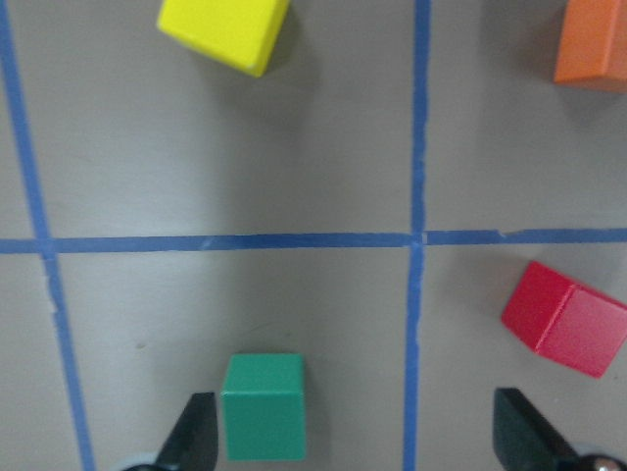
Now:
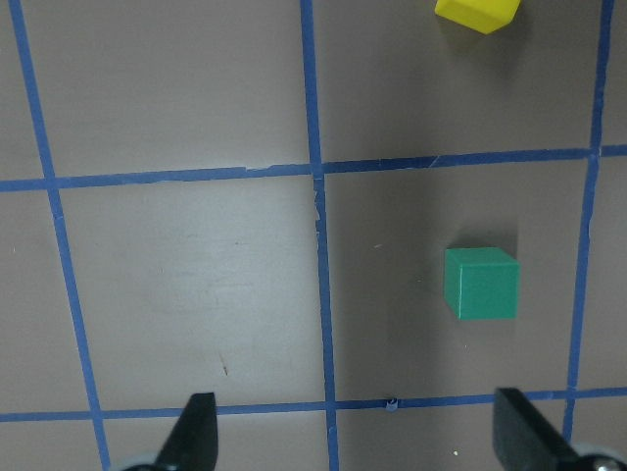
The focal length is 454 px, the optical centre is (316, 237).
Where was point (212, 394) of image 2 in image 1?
on the gripper
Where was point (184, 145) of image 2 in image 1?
out of view
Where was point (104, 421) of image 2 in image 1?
out of view
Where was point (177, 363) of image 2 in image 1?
out of view
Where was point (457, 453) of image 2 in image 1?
out of view
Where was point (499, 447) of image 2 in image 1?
on the gripper
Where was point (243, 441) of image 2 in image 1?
out of view
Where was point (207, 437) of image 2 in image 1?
on the gripper
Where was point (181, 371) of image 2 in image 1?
out of view
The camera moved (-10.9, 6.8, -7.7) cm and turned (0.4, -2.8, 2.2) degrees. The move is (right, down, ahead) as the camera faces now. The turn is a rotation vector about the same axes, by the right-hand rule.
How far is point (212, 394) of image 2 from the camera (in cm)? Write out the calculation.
Match in image 1: it moves with the camera, so can't triangulate
Depth by eye ~ 14.1 cm
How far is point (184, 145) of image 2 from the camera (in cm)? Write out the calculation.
Match in image 1: out of view, so can't triangulate
Depth by eye ~ 39.8 cm
